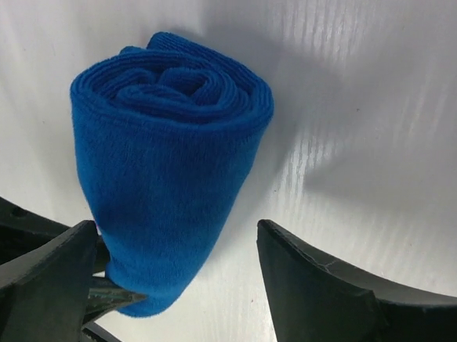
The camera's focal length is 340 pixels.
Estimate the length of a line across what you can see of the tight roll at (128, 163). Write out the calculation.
Physical span: about 7.1 cm
Edges: (74, 137), (229, 211)
Span in the image = sqrt((229 - 74)^2 + (211 - 137)^2) = 172 px
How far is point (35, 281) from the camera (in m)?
0.086
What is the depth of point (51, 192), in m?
0.335
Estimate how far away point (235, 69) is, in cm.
14.7
